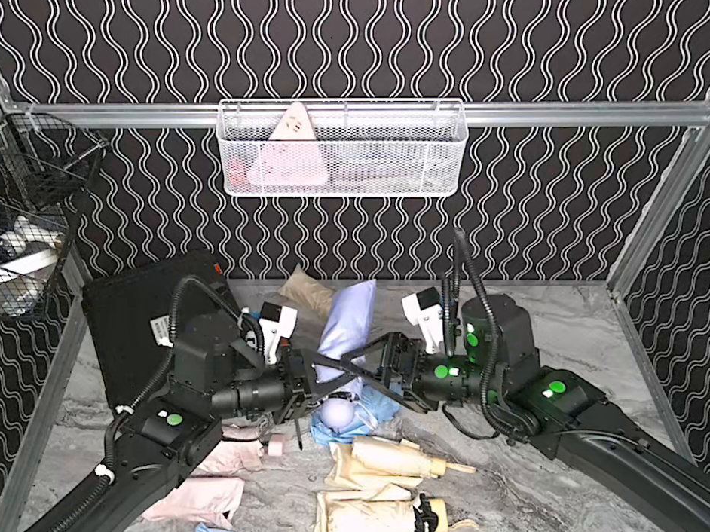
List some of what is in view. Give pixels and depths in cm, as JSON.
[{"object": "pink sleeved umbrella", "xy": [227, 456], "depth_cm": 92.7}, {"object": "beige umbrella with wooden handle", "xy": [347, 518], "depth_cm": 85.8}, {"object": "cream sleeved umbrella front", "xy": [371, 462], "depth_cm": 92.3}, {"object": "lavender umbrella sleeve", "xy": [350, 316], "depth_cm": 74.2}, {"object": "pink umbrella sleeve", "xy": [214, 500], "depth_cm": 87.3}, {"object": "white roll in basket", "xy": [26, 249], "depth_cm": 87.4}]
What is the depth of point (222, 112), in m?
0.928
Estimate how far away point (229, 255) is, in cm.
123.0
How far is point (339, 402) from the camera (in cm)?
68.2
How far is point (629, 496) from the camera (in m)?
0.575
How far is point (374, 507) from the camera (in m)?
0.870
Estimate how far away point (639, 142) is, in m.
1.012
